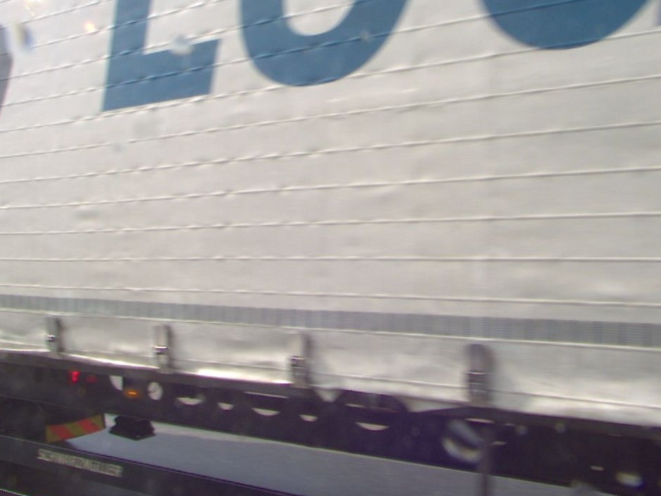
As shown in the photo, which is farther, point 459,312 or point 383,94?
point 383,94

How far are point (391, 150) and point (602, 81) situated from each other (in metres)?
0.57

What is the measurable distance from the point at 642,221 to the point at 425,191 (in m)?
0.57

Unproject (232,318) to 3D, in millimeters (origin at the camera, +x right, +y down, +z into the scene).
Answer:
(-294, 204, 2084)

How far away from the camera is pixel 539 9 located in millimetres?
1755

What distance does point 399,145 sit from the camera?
1.95 metres

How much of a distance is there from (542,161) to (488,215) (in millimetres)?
212

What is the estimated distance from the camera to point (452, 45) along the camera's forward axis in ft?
6.12

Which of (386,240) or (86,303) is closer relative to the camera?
(386,240)

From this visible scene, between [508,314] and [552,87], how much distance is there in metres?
0.54

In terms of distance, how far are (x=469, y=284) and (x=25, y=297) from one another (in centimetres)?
178

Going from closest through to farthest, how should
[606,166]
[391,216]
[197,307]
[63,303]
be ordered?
[606,166] → [391,216] → [197,307] → [63,303]

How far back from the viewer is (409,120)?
6.36 feet

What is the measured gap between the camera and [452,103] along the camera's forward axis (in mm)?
1892

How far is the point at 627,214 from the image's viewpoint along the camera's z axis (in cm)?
154

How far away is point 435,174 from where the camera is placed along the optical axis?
6.14 feet

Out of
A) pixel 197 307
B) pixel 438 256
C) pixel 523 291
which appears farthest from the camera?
pixel 197 307

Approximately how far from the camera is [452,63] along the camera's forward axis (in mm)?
1885

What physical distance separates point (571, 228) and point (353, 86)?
0.76 m

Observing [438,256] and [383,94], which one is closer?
[438,256]

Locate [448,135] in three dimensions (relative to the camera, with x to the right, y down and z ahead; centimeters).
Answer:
(31, -29, 187)

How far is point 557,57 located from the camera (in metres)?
1.69

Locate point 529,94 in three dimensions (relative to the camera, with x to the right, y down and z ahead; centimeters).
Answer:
(48, -35, 170)
